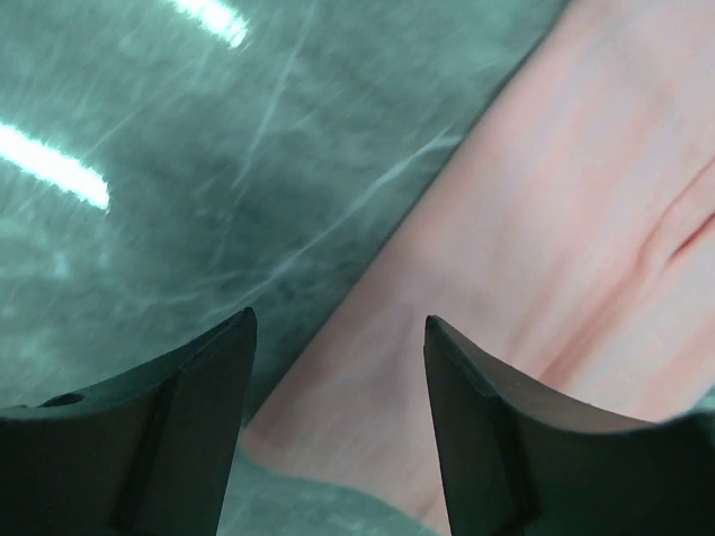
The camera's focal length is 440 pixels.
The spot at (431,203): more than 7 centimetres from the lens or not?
yes
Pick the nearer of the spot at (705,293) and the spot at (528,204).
the spot at (528,204)
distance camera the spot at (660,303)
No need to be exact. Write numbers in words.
twenty-three centimetres
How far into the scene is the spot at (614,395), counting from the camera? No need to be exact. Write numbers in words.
twenty-five centimetres
